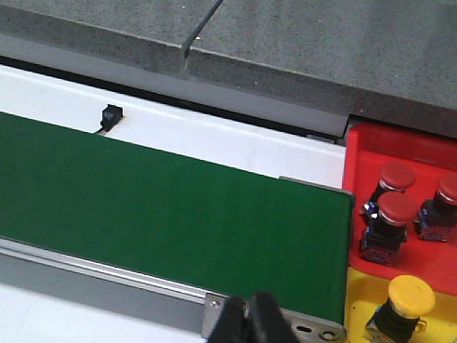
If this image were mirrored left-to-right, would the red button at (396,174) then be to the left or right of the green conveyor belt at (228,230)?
left
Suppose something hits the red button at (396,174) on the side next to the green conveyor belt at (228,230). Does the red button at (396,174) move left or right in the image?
right
